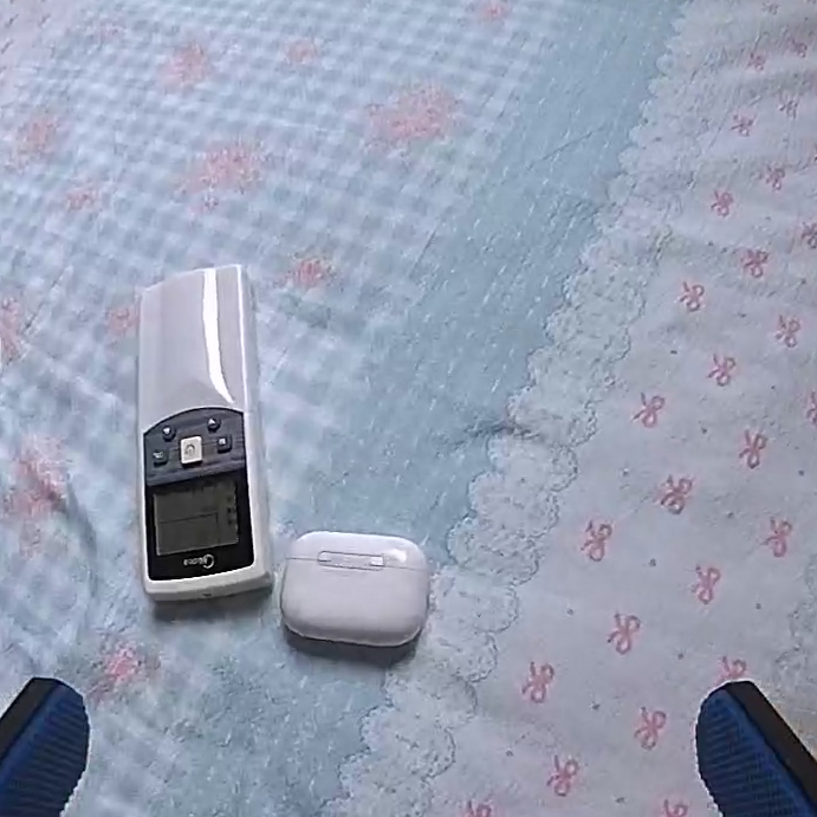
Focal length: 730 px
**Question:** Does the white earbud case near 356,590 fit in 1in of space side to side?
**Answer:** no

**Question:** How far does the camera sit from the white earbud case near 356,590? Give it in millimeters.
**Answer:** Looks like 277mm.

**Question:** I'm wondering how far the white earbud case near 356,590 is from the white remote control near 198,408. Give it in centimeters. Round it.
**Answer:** About 11cm, straight-line.

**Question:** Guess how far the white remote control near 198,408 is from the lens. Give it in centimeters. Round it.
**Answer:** I'd say 31cm.

